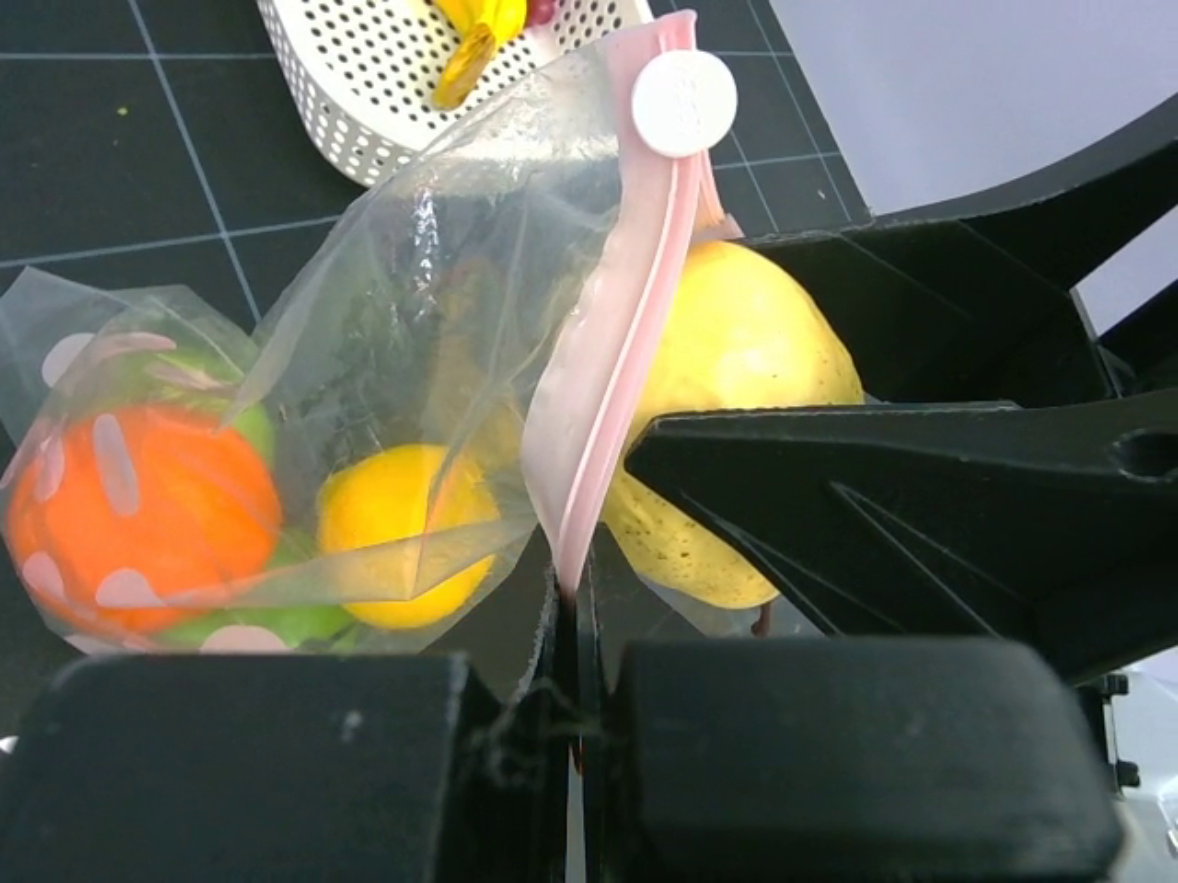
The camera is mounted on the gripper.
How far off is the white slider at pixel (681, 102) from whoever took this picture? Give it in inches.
approximately 4.5 inches
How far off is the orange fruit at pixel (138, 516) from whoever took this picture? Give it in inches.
approximately 10.4 inches
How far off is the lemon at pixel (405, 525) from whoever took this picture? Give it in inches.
approximately 10.4 inches
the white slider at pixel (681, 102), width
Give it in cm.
approximately 1.6 centimetres
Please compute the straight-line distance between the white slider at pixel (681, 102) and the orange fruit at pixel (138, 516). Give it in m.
approximately 0.249 metres
